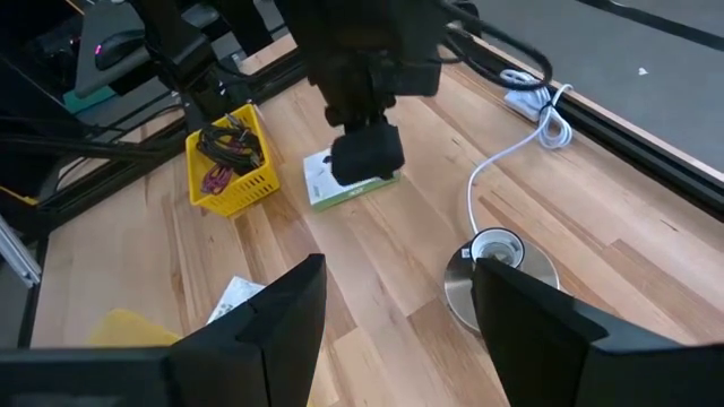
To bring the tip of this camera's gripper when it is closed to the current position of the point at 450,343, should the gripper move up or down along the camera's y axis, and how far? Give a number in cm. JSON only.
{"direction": "down", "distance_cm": 10.5}

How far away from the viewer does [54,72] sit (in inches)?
109.99

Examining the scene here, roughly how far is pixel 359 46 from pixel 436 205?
205 mm

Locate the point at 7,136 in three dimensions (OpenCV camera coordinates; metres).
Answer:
(-0.524, -0.100, 0.527)

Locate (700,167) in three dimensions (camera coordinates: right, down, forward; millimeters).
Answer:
(305, -35, 335)

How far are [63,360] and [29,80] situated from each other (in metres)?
3.418

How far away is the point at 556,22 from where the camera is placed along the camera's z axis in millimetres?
1856

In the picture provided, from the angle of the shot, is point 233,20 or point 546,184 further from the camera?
point 233,20

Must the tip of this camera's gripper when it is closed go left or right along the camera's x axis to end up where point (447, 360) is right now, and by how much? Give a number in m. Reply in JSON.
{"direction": "right", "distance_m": 0.058}

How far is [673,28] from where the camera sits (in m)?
1.597

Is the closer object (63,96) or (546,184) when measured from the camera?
(546,184)

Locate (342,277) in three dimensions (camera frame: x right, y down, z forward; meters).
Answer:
(-0.030, 0.079, 0.402)

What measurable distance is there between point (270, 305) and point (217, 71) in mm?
714

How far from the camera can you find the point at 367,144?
12.06 inches

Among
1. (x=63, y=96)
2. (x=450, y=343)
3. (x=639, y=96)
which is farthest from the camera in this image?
(x=63, y=96)

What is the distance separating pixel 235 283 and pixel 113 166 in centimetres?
40.9

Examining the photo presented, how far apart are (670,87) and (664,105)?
0.104 m

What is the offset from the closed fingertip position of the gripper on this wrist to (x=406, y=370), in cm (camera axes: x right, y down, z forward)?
(2.3, 12.9, 21.9)

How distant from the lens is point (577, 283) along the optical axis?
325 mm

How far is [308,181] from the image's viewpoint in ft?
1.576

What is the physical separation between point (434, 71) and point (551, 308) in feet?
0.974

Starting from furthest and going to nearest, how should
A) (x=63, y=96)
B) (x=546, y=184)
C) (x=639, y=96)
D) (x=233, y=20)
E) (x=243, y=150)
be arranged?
(x=63, y=96) → (x=639, y=96) → (x=233, y=20) → (x=243, y=150) → (x=546, y=184)

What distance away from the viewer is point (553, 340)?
0.066 meters

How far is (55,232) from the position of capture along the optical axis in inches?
24.76

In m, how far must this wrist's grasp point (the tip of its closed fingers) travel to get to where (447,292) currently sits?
0.248

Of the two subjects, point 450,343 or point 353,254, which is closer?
point 450,343

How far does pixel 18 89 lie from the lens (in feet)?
7.639
